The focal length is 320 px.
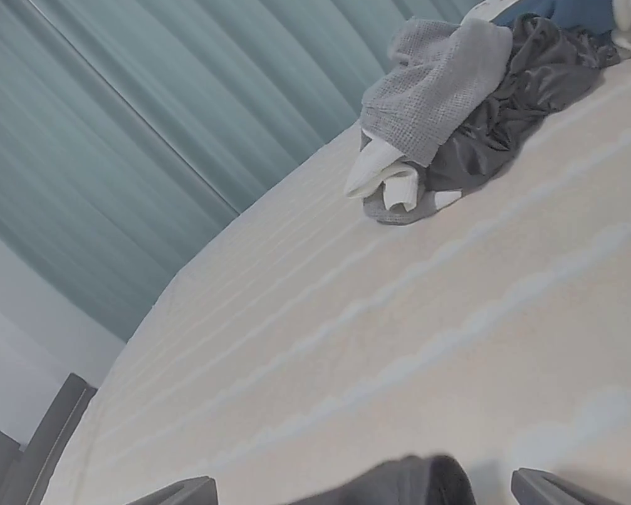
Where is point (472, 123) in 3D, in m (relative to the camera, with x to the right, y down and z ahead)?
(0.124, -0.109, 0.244)

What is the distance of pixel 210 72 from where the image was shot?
1417 millimetres

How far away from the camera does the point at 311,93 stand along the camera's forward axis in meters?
1.428

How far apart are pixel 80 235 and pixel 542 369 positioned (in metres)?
2.435

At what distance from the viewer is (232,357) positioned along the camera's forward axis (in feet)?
1.162

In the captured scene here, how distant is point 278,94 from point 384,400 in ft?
4.994

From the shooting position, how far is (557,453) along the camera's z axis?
8.4cm

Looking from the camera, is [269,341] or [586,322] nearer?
[586,322]

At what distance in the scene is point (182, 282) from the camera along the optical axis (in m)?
1.192

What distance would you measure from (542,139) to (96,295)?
2.677 m

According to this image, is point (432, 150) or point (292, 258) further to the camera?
point (292, 258)

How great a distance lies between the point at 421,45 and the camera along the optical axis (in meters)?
0.296

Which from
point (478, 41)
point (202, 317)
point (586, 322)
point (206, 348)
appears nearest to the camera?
point (586, 322)

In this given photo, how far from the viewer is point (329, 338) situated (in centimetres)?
24.8

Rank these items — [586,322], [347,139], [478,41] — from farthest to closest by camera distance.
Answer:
1. [347,139]
2. [478,41]
3. [586,322]

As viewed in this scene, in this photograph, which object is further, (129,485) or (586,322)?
(129,485)

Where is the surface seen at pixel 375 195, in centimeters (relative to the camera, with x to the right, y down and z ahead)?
(5.9, -5.8, 32.4)

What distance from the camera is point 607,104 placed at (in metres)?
0.219

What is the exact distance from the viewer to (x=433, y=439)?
12.5 cm

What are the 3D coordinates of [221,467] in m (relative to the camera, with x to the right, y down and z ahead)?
(-0.079, 0.164, 0.217)

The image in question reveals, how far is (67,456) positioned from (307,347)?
99.2 centimetres

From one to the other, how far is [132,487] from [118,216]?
6.168 ft

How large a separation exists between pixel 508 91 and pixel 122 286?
2425 millimetres
